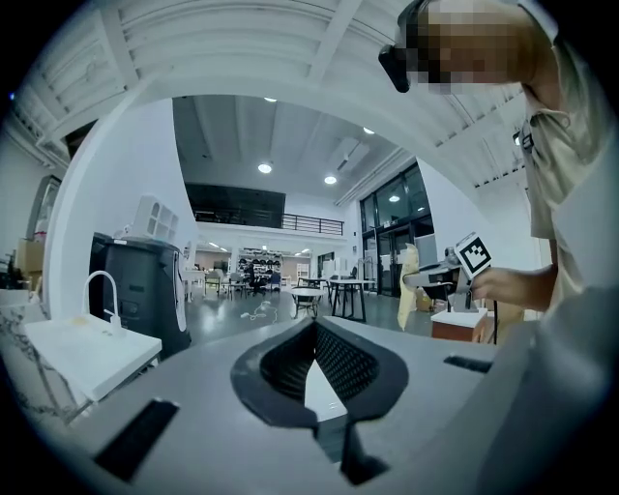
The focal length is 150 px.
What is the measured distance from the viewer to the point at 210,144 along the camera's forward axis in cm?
485.6

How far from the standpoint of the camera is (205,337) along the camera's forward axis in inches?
56.06

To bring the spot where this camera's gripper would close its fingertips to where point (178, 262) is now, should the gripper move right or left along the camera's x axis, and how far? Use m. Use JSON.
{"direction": "left", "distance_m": 1.263}

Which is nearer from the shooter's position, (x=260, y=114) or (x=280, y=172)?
(x=260, y=114)

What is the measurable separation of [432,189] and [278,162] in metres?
6.44

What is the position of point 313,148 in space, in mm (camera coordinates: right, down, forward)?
(94, -4077, 5452)

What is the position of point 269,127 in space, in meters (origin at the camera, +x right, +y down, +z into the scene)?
(-1.670, -4.700, 4.726)

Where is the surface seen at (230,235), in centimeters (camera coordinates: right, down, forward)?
(-360.5, -45.5, 601.7)

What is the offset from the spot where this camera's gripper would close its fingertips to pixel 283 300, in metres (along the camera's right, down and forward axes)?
(-0.863, 1.635, 4.194)

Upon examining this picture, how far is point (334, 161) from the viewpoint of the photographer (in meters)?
5.56

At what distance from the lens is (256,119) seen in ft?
14.19

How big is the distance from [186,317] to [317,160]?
703.9 centimetres

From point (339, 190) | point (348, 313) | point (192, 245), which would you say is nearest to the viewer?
point (348, 313)

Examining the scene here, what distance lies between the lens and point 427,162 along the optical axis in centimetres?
158.0

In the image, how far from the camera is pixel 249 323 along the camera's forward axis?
2.19 meters

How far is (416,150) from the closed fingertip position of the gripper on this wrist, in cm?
224.2

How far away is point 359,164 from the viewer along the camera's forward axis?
5.88 meters

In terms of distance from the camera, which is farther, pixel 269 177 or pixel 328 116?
pixel 269 177

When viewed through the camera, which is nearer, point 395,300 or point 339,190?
point 395,300

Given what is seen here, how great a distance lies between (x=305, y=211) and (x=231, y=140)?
4.78 m

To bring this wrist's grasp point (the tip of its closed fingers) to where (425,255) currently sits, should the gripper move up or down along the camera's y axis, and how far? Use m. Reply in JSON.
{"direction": "down", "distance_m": 0.261}

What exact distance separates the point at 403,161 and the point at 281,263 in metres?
6.40

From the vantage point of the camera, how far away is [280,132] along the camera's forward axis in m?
4.89

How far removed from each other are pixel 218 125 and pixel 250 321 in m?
6.84

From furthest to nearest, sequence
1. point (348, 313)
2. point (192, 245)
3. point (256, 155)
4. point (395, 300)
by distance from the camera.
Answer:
1. point (256, 155)
2. point (395, 300)
3. point (192, 245)
4. point (348, 313)

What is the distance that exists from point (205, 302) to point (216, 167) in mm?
6215

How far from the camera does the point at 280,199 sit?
293.25 inches
